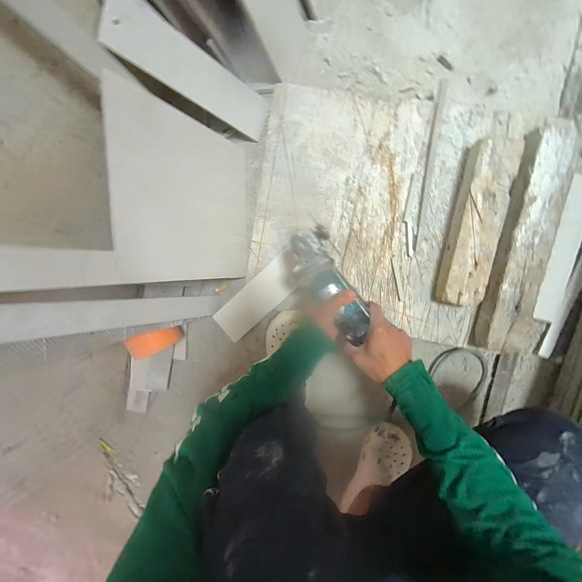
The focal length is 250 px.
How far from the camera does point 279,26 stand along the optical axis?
0.52 metres

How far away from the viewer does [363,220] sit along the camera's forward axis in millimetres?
542

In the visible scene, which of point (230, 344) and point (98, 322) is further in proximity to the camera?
point (230, 344)

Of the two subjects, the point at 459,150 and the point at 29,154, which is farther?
the point at 459,150

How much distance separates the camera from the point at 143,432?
0.68 m

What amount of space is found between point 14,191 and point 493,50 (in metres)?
0.90

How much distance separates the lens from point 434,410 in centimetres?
35.3

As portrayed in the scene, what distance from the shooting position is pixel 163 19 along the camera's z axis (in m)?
0.42

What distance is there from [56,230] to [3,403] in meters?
0.28

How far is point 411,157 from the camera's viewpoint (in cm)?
51.5

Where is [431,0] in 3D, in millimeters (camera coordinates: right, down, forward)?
(300, -619, 526)

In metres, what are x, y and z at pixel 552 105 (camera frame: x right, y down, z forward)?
(0.543, -0.383, 0.511)

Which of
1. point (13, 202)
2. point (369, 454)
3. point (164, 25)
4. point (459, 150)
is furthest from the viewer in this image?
point (369, 454)

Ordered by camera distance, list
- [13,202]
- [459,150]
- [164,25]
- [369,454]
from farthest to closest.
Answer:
[369,454]
[459,150]
[164,25]
[13,202]

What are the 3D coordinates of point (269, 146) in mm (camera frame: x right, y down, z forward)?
(-48, -321, 547)

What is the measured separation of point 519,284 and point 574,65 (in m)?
0.46

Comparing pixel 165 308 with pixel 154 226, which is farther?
pixel 165 308

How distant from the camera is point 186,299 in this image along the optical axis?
54.7 centimetres

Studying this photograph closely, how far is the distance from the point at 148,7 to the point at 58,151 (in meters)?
0.28

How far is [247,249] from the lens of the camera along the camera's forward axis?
600 mm

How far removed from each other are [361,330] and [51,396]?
0.57 metres

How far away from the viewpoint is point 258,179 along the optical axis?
58.2 centimetres

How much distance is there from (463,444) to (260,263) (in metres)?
0.48
